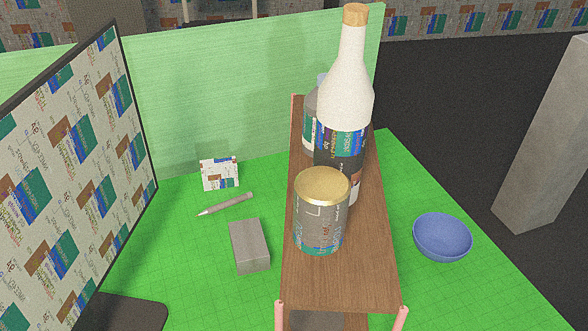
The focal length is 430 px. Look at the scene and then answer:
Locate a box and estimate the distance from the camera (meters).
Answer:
(249, 246), 0.881 meters

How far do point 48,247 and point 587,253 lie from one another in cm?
204.1

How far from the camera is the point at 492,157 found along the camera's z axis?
2.301 m

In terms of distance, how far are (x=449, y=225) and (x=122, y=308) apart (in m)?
0.699

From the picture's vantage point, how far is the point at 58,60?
0.546 meters

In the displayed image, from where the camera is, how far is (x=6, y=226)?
1.606ft

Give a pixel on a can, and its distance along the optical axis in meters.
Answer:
[320,210], 0.536 meters

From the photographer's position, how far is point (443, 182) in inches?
84.48

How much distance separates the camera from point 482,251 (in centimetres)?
94.4

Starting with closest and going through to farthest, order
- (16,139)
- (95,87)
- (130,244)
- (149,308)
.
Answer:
(16,139), (95,87), (149,308), (130,244)

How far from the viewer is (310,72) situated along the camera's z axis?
1.209 metres

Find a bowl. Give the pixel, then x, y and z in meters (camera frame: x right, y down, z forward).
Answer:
[441,237], at (0.331, 0.161, 0.965)

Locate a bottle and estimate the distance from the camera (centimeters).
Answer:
(346, 102), 54.6 centimeters

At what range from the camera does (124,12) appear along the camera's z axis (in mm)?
2277

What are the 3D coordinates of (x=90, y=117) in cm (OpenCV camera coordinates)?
(-29.3, -6.8, 62.0)

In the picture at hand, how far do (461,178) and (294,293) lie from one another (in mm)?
1825

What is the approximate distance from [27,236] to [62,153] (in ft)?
0.371

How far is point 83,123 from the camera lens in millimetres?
605

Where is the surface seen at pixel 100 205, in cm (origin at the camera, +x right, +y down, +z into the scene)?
(-30.4, 6.3, 67.8)

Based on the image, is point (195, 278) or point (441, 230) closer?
point (195, 278)
